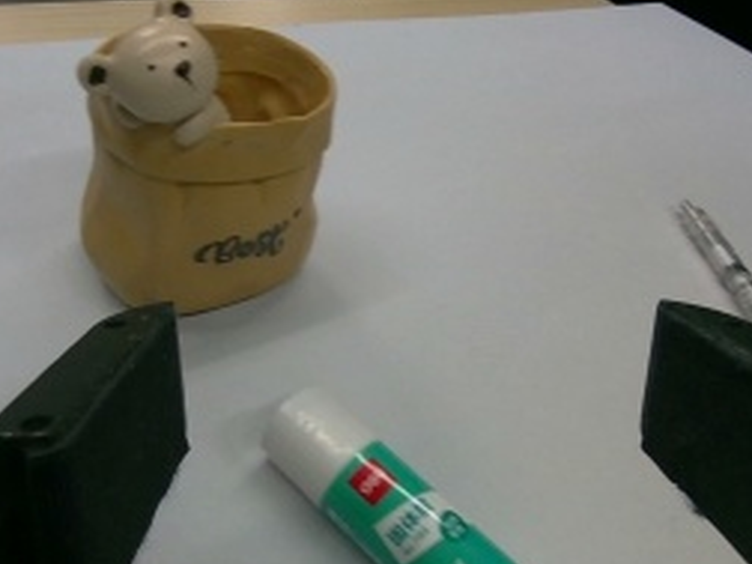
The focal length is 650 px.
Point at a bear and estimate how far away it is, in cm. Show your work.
Position in the image: (156, 73)
Edge pixels: (127, 35), (206, 132)
Size in pixels = sqrt((206 - 127)^2 + (132 - 35)^2) = 125 px
True size ≈ 3.0 cm
Distance = focal length * true size / size in pixels = 650 * 3.0 / 125 = 15.6 cm
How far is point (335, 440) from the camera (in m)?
0.179
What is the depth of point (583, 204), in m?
0.340
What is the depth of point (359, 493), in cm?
17.1
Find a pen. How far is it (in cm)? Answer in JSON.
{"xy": [744, 287], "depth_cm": 29.9}
